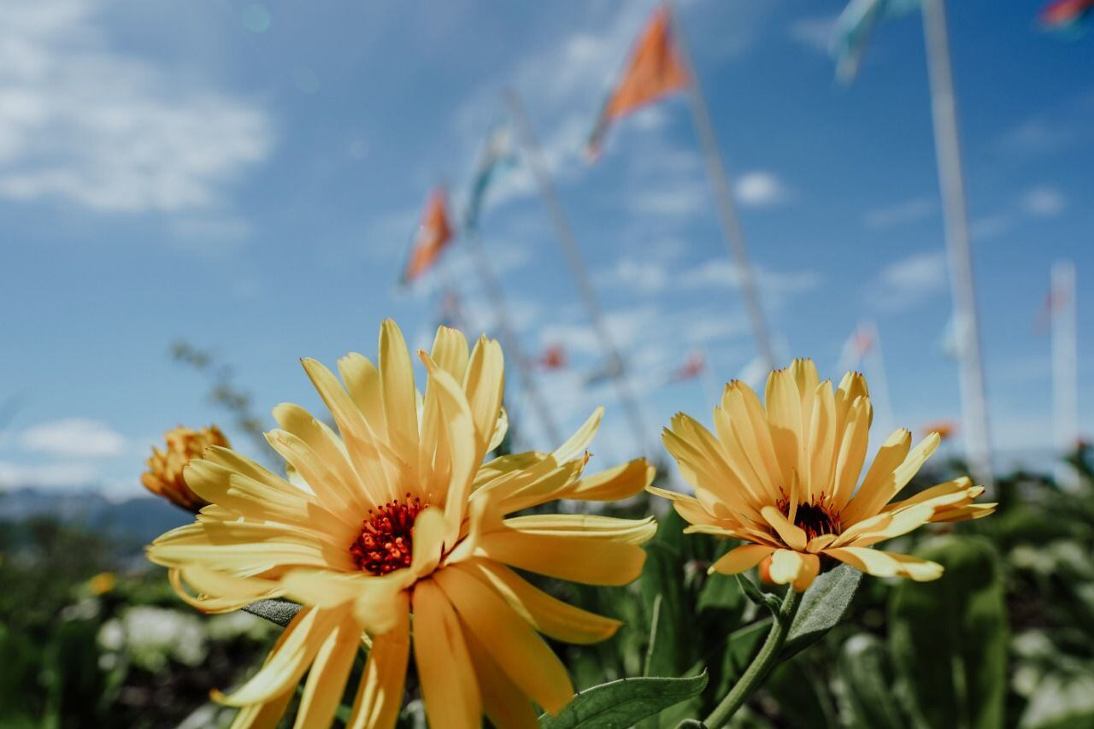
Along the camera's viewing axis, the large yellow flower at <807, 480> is 0.15 metres out.
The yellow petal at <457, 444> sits 0.13 metres from the camera.
